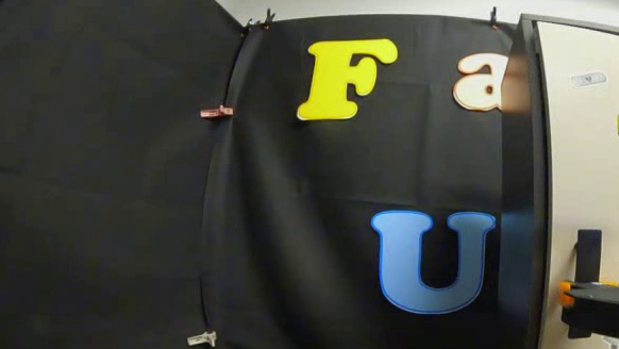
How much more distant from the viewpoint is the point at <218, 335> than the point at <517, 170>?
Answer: roughly 43.8 cm
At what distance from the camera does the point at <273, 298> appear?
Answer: roughly 91.6 cm
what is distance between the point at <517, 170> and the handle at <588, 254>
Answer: roughly 21.4 cm
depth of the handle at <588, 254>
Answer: roughly 28.4 cm
